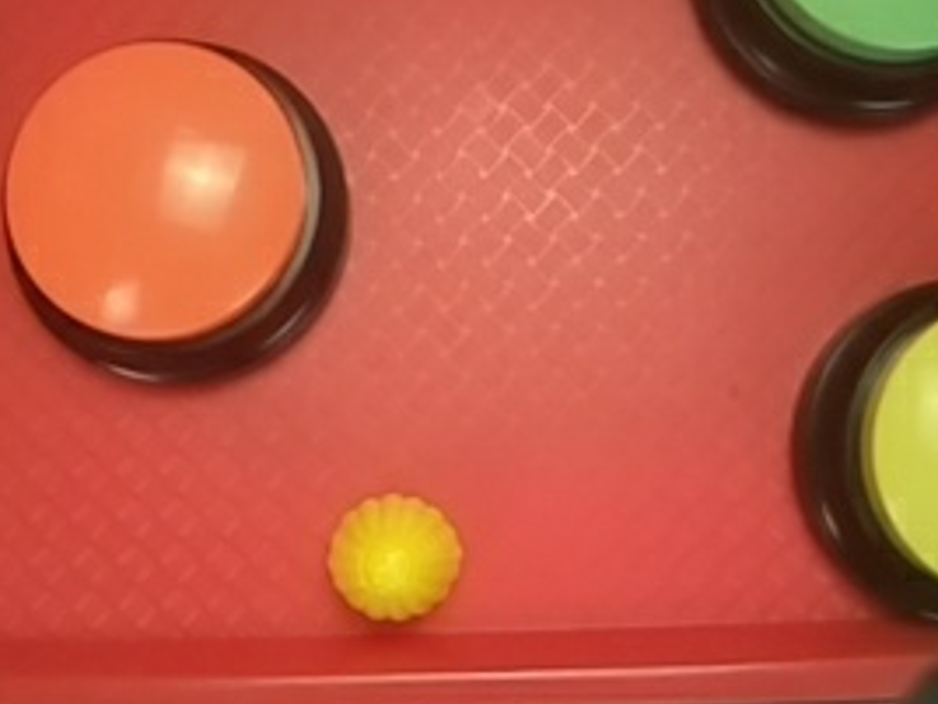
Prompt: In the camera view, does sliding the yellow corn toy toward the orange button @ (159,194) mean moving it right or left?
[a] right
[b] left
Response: b

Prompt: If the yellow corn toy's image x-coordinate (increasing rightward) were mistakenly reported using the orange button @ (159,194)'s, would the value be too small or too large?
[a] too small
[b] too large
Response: a

